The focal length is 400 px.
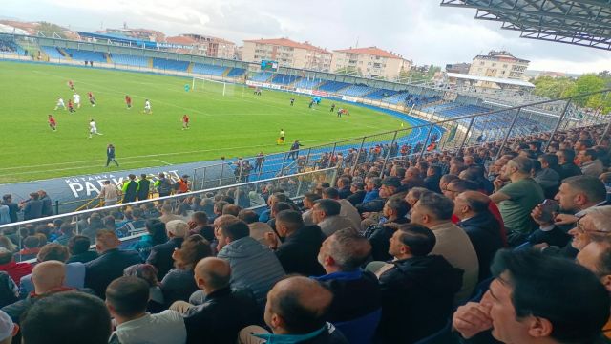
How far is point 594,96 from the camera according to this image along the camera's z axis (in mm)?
22203

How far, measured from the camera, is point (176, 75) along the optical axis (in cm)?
6831

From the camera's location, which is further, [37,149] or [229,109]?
[229,109]

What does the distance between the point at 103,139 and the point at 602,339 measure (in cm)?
2317

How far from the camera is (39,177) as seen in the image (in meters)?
15.2

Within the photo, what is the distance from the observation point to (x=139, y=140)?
22.1 metres

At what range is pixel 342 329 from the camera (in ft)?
8.23

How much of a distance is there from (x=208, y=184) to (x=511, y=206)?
11.7 m

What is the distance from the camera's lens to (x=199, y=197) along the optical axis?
704cm

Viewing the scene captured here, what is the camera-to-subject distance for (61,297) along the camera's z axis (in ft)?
5.59

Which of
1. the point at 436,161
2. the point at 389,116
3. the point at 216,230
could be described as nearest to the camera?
the point at 216,230

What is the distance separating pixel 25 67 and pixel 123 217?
54.5 meters

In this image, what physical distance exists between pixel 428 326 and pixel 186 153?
20.0 metres

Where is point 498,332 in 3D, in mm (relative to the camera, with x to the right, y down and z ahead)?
(746, 617, 1536)

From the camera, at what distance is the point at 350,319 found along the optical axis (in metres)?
2.52

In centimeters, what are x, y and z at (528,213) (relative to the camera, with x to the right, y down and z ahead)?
(267, 50, 477)

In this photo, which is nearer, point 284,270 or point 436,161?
point 284,270

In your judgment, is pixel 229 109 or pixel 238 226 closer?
pixel 238 226

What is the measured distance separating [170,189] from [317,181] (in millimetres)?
5897

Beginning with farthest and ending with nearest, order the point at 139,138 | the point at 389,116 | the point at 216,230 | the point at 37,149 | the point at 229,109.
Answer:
the point at 389,116 > the point at 229,109 > the point at 139,138 > the point at 37,149 > the point at 216,230

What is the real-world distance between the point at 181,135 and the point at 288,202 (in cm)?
2074

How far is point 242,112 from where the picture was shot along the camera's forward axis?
3703 cm

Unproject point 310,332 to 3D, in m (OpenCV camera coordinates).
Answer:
(0.03, 0.80, 1.98)
